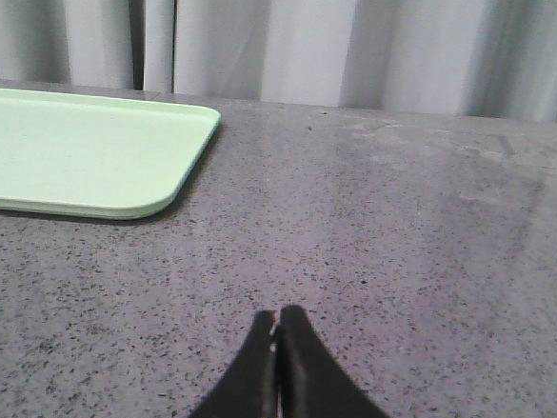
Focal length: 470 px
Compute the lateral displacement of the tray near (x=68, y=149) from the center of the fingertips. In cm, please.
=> left by 18.9
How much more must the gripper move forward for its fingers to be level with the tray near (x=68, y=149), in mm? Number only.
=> 313
